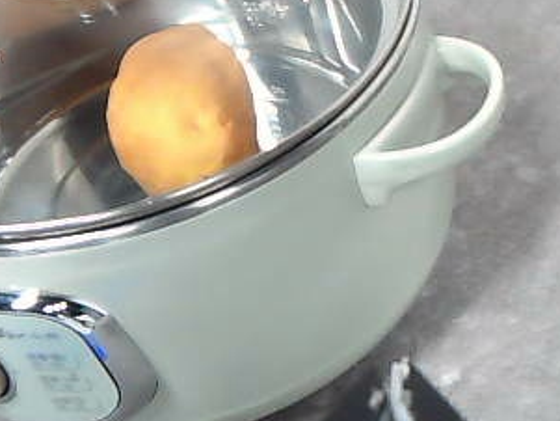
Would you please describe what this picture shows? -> A rounded orange-brown item sits inside a pale green pot with a shiny metal interior, a side handle and a control panel, on a grey surface.
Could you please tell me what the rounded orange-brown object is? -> A potato
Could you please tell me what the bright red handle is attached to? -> The handle is actually pale green, not bright red, and it is attached to the side of the pot.
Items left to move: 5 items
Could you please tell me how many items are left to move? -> 5 items
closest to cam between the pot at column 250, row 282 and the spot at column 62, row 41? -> The pot.
